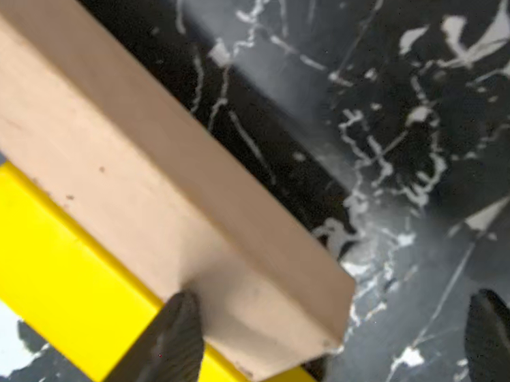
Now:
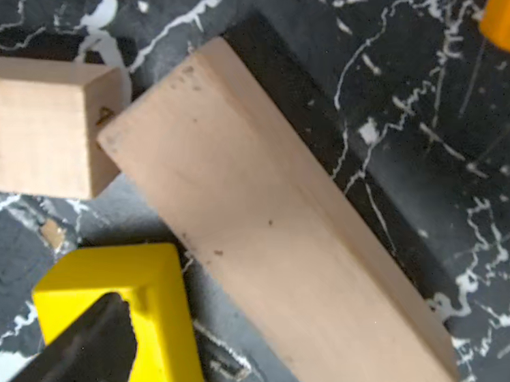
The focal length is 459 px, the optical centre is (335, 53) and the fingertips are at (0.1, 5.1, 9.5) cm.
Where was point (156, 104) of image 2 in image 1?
out of view
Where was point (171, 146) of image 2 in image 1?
out of view
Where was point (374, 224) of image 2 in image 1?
[243, 153]
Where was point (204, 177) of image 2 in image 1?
[29, 123]
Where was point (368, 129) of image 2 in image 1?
[218, 51]
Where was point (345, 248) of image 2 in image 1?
[178, 192]
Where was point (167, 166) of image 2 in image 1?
out of view
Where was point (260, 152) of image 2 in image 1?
[68, 92]
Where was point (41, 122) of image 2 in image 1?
out of view
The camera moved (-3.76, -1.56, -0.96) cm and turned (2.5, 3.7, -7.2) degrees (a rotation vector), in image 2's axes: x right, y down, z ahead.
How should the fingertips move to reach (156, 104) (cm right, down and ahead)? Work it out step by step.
Match in image 1: out of view, so can't triangulate
Estimated depth: about 8.9 cm
Right of the camera = (x - centre x) * depth / focal length = (156 - 335) * 8.9 / 459 = -3.5 cm
Down from the camera = (y - centre y) * depth / focal length = (104 - 53) * 8.9 / 459 = 1.0 cm
From the fingertips = (right, down, depth) - fingertips = (-3.5, 1.0, 8.9) - (0.1, 5.1, 9.5) = (-3.6, -4.1, -0.6) cm
Between the fingers? no
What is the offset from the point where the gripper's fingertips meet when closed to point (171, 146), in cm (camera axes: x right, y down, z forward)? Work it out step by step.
Match in image 1: out of view, so can't triangulate
Estimated depth: about 9.1 cm
Right of the camera = (x - centre x) * depth / focal length = (171 - 335) * 9.1 / 459 = -3.3 cm
Down from the camera = (y - centre y) * depth / focal length = (146 - 53) * 9.1 / 459 = 1.8 cm
From the fingertips = (right, down, depth) - fingertips = (-3.3, 1.8, 9.1) - (0.1, 5.1, 9.5) = (-3.4, -3.3, -0.4) cm
Between the fingers? no
